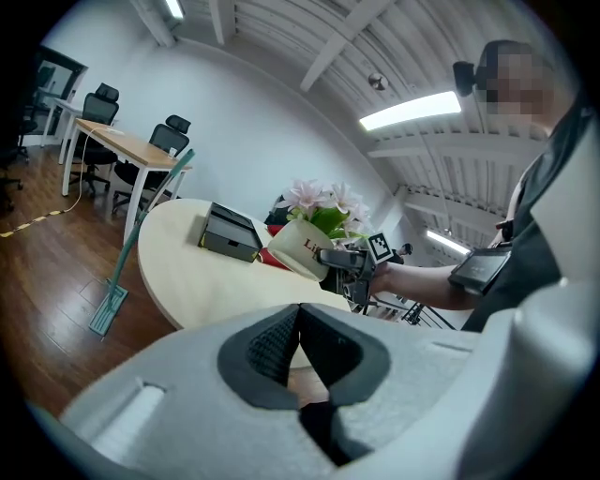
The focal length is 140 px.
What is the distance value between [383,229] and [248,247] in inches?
129.20

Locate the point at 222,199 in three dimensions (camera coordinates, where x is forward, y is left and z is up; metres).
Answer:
(2.122, 1.272, 0.650)

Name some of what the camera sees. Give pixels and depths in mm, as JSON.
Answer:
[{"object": "smooth cream pot", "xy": [297, 247], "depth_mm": 232}]

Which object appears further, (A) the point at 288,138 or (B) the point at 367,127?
(A) the point at 288,138

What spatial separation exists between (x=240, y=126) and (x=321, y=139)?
4.425ft

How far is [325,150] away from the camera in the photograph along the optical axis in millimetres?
2262

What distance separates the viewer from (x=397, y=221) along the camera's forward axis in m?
3.038

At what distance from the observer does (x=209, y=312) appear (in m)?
0.239

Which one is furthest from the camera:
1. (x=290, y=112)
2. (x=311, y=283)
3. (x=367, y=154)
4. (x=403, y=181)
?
(x=403, y=181)

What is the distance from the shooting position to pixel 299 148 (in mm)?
2149

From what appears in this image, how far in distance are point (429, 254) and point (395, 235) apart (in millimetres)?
2384

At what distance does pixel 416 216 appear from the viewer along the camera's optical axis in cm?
331.5

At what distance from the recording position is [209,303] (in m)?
0.257

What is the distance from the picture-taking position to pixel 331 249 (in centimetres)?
24.1

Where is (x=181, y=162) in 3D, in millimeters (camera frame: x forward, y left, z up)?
(307, 341, 219)

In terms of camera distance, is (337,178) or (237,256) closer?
(237,256)

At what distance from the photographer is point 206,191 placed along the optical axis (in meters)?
1.996

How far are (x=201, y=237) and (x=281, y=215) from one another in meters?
1.983
